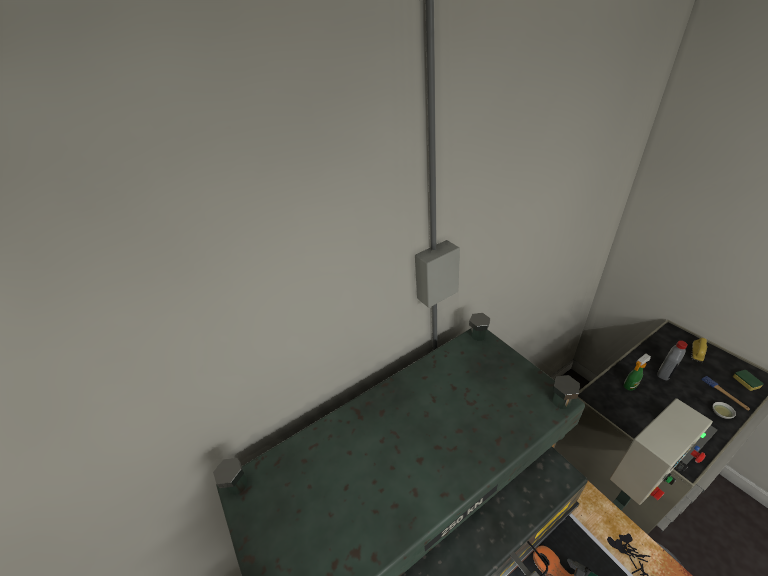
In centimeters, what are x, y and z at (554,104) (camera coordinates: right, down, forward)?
(65.0, -70.0, 141.6)

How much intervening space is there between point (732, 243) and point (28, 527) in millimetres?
2975

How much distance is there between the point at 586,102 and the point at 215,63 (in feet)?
4.66

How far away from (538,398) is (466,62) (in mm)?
1160

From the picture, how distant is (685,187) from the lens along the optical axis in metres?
1.89

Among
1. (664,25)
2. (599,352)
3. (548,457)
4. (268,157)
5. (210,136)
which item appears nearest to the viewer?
(210,136)

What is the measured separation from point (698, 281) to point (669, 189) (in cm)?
53.0

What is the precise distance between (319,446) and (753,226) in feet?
7.10

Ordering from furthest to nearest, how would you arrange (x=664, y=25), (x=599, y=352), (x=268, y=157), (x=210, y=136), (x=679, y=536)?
(x=599, y=352), (x=679, y=536), (x=664, y=25), (x=268, y=157), (x=210, y=136)

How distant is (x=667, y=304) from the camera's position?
7.266 feet

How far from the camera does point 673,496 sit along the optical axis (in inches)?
64.28

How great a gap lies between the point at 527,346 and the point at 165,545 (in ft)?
6.92

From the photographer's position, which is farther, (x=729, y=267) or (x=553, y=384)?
(x=729, y=267)

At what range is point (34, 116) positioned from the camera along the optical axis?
0.67 meters

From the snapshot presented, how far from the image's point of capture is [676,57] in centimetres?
171.2

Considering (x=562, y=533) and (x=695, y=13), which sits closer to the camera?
(x=562, y=533)

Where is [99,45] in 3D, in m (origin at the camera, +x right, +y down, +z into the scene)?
(-0.514, -0.438, 0.671)

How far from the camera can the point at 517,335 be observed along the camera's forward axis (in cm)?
224.0

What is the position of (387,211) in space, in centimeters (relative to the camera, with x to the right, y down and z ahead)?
(1.2, -25.2, 122.4)

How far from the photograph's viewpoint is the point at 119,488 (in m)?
1.17

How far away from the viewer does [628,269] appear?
2329mm

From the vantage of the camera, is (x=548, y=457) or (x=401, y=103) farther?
(x=548, y=457)

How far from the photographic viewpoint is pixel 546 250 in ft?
6.33
